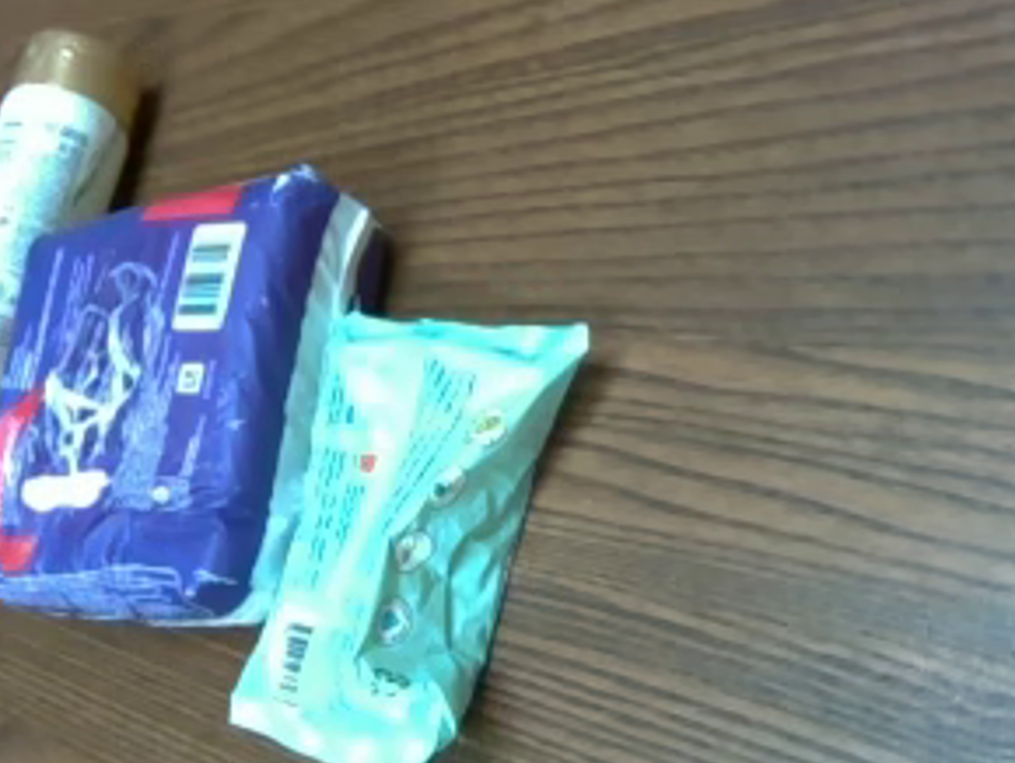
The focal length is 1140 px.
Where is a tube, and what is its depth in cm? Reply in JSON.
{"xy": [68, 110], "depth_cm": 40.4}
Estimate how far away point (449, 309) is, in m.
0.346
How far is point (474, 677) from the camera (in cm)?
30.4
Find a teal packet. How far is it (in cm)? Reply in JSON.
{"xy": [439, 397], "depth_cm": 30.5}
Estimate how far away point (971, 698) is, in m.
0.241
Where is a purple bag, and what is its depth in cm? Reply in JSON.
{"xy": [183, 299], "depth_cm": 32.8}
